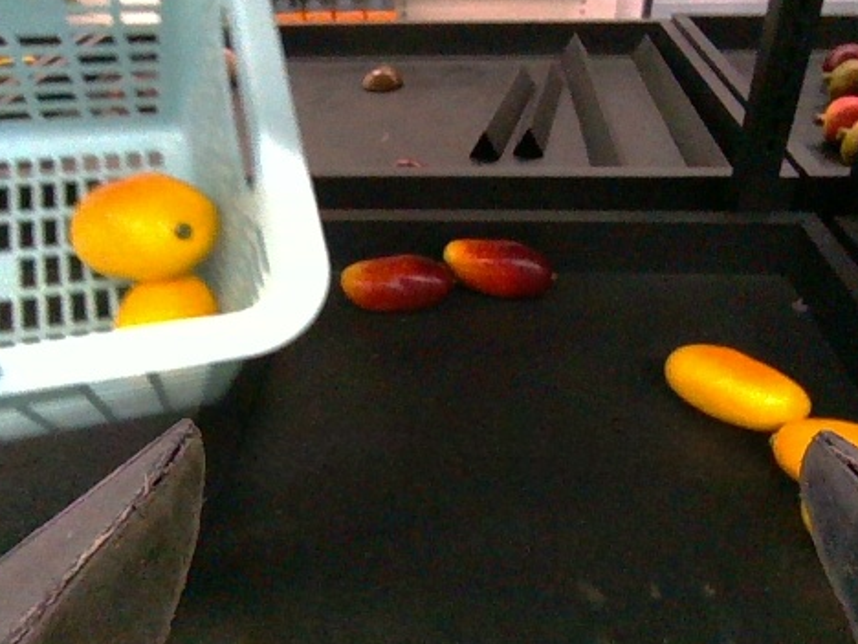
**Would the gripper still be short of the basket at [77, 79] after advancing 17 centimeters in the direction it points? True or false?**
true

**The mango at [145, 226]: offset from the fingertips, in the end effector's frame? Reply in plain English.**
The TCP reaches the mango at [145, 226] after a tool-frame translation of 175 millimeters to the left, 103 millimeters down and 293 millimeters forward.

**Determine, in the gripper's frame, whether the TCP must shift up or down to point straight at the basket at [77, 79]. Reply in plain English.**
To aim directly at the basket at [77, 79], the end effector must shift, in its own frame, down.

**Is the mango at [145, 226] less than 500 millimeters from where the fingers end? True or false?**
true

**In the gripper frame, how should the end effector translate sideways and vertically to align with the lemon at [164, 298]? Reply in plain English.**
In the tool frame, pointing the fingers straight at the lemon at [164, 298] calls for a shift of 167 millimeters to the left and 142 millimeters down.

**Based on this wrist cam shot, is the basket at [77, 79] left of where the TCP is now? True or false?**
true

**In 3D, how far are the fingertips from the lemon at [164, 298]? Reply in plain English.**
The Euclidean distance from the gripper fingertips to the lemon at [164, 298] is 356 millimeters.

